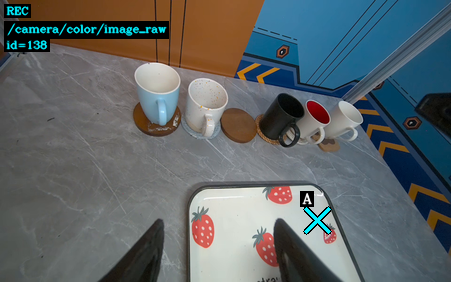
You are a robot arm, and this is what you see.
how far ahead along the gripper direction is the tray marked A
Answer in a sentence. Depth-wise, along the approach, the tray marked A lies in front of the fingers by 189 mm.
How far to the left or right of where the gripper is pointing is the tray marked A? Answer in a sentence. Lining my fingers up with the tray marked A takes a sideways move of 234 mm right.
